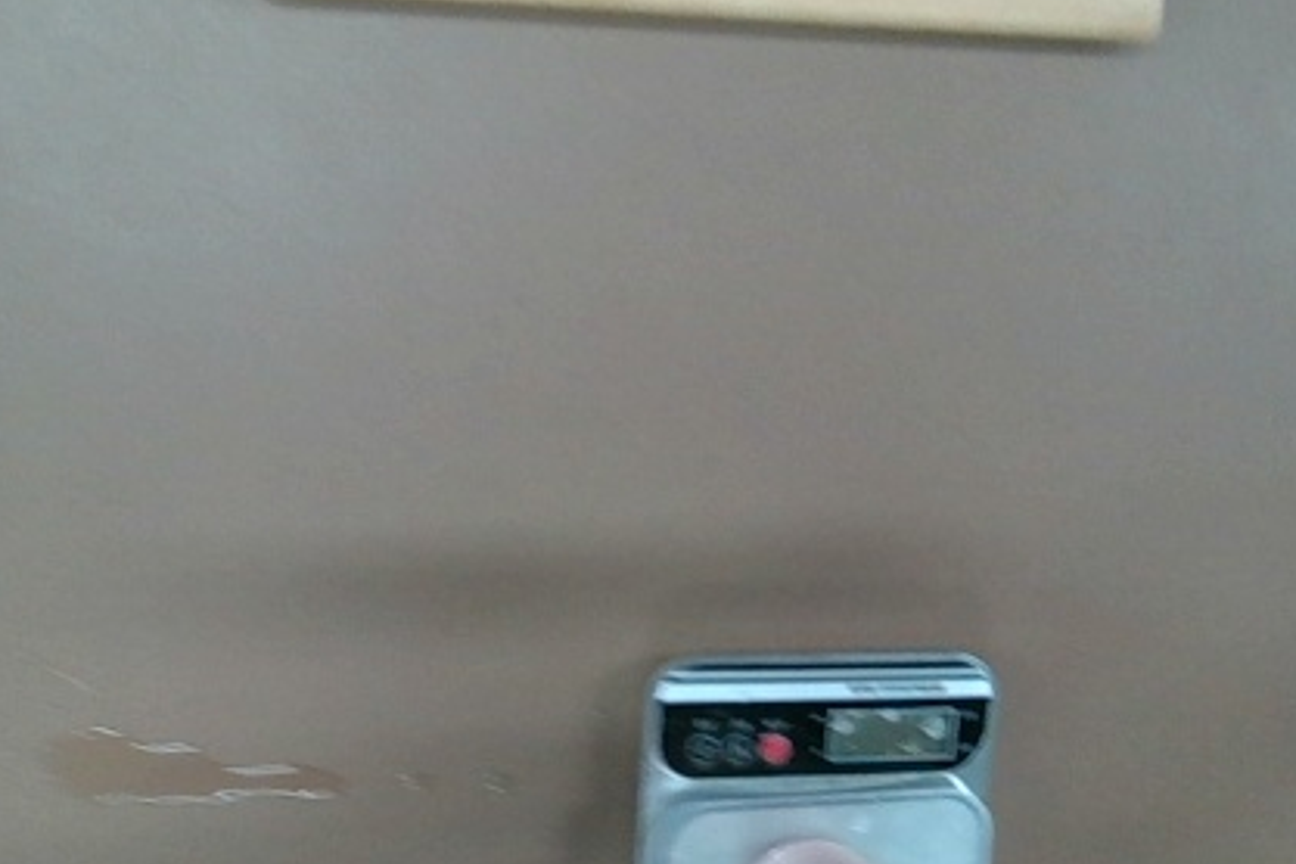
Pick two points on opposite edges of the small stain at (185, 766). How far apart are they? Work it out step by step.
Actual size ≈ 9.5 cm
Edges: (51, 766), (303, 766)
Size in the image = 303 − 51 = 252 px
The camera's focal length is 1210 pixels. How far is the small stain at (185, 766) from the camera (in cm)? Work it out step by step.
Distance = focal length × actual size ÷ size in the image = 1210 × 9.5 ÷ 252 = 45.6 cm
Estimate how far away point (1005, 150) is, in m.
0.461
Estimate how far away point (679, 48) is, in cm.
43.2
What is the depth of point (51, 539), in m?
0.440
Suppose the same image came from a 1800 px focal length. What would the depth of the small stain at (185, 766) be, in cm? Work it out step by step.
Distance = focal length × actual size ÷ size in the image = 1800 × 9.5 ÷ 252 = 67.9 cm
